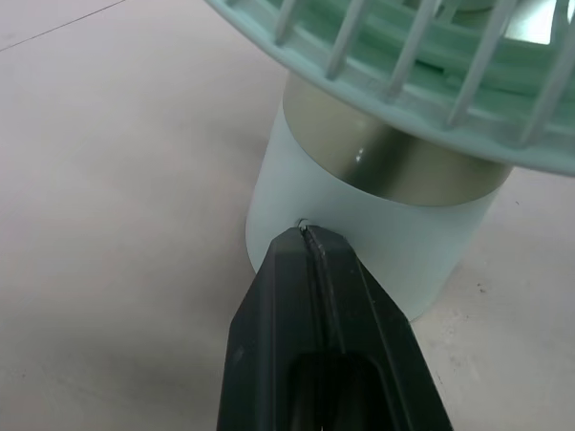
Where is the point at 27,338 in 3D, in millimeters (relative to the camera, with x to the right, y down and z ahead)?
(-74, 35, 106)

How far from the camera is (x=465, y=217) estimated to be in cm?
9.7

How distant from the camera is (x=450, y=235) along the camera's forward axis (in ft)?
0.328

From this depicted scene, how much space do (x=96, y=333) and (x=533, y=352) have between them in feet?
0.461

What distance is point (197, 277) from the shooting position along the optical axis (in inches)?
4.93

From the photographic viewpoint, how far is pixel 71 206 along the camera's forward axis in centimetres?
13.7

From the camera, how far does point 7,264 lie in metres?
0.119

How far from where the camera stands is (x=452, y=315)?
5.16 inches

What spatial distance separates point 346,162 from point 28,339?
10.1 centimetres

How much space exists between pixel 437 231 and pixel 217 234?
0.252 feet

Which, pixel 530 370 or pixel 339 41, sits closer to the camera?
pixel 339 41

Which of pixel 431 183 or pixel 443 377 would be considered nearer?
pixel 431 183

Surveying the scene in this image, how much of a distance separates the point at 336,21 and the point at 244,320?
0.053 m

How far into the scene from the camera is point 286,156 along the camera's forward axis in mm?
101

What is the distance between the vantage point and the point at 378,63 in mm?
60

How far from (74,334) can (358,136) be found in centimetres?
9.7

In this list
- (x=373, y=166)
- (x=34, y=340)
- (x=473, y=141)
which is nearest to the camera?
(x=473, y=141)

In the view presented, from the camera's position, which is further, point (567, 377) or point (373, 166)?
point (567, 377)

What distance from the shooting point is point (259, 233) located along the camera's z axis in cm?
12.4

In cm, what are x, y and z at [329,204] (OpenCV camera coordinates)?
(1.0, -0.3, 9.3)

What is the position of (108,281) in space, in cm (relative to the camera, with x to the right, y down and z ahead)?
(-5.7, 2.1, 12.0)

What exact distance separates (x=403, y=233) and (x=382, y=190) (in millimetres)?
14

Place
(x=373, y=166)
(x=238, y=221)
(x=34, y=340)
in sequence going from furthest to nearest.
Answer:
(x=238, y=221)
(x=34, y=340)
(x=373, y=166)
